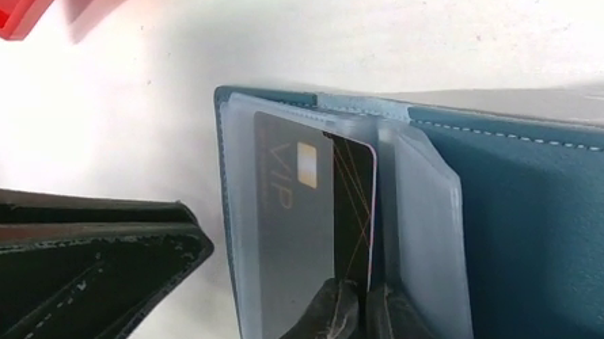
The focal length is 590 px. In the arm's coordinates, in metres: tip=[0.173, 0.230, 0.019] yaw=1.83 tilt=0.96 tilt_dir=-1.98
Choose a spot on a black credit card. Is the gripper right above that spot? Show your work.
Black credit card: pixel (315, 166)
Where the gripper would land: (401, 280)
Gap right in the picture ≈ -0.019 m
Gap up in the picture ≈ 0.031 m
Picture right, in the arm's axes = (cos(yaw), sin(yaw)) = (cos(1.83), sin(1.83)) = (-0.256, 0.967)
Picture up, in the arm's axes = (-sin(yaw), cos(yaw)) = (-0.967, -0.256)
Move = gap right × picture right + gap up × picture up = -0.019 × (-0.256, 0.967) + 0.031 × (-0.967, -0.256) = (-0.025, -0.026) m
Goal = tip + move = (0.173, 0.230) + (-0.025, -0.026) = (0.148, 0.204) m
Distance to move = √((-0.025)² + (-0.026)²) = 0.036 m
Lined up (within 0.02 m)? 0.036 ≥ 0.02, so no
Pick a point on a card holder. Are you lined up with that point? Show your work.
Card holder: pixel (558, 178)
Where the gripper would land: (401, 280)
Gap right in the picture ≈ 0.047 m
Gap up in the picture ≈ 0.039 m
Picture right, in the arm's axes = (cos(yaw), sin(yaw)) = (cos(1.83), sin(1.83)) = (-0.256, 0.967)
Picture up, in the arm's axes = (-sin(yaw), cos(yaw)) = (-0.967, -0.256)
Move = gap right × picture right + gap up × picture up = 0.047 × (-0.256, 0.967) + 0.039 × (-0.967, -0.256) = (-0.050, 0.035) m
Goal = tip + move = (0.173, 0.230) + (-0.050, 0.035) = (0.123, 0.265) m
Distance to move = √((-0.050)² + 0.035²) = 0.061 m
Lined up (within 0.02 m)? 0.061 ≥ 0.02, so no
